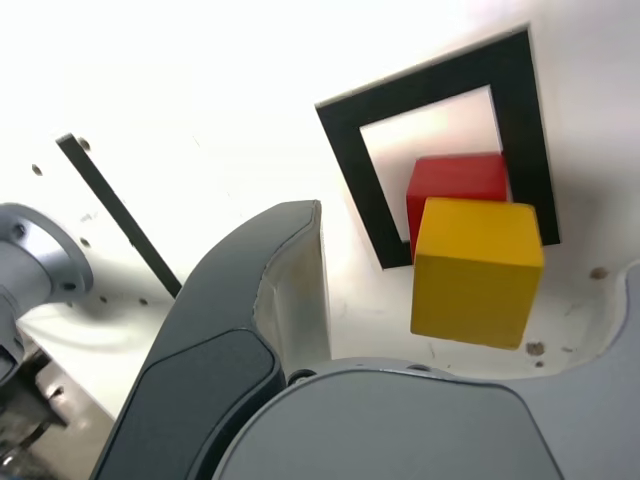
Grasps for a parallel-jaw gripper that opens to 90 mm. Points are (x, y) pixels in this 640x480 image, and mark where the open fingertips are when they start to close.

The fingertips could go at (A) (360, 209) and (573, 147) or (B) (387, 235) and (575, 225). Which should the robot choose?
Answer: B

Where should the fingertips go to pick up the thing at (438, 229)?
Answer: [[392, 247], [560, 255]]

